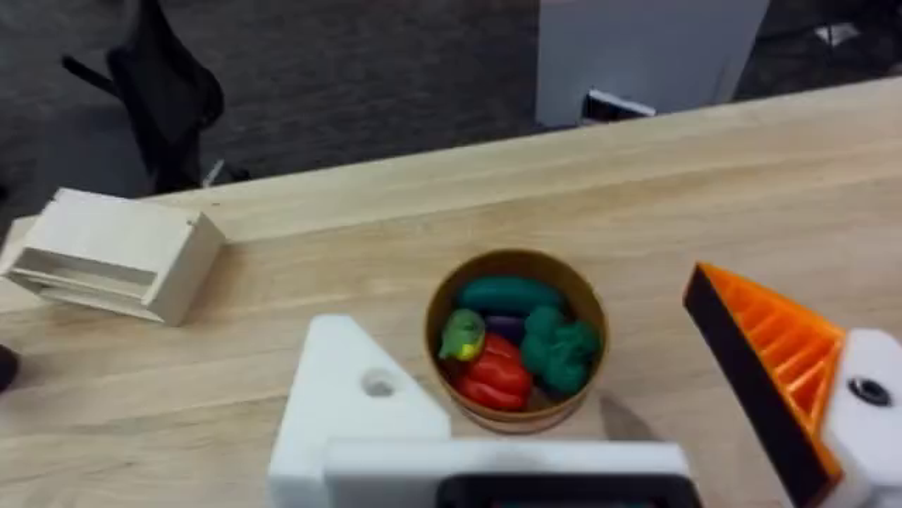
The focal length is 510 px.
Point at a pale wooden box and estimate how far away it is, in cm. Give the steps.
Position in the image: (117, 254)
Opposite edges: (27, 234), (207, 272)
Apparent size = √((207 − 27)² + (272 − 234)²) = 184 px
True size ≈ 19.5 cm
Distance = focal length × true size ÷ apparent size = 510 × 19.5 ÷ 184 = 54.0 cm
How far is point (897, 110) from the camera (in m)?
0.569
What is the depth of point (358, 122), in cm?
196.4
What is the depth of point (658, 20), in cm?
141.3
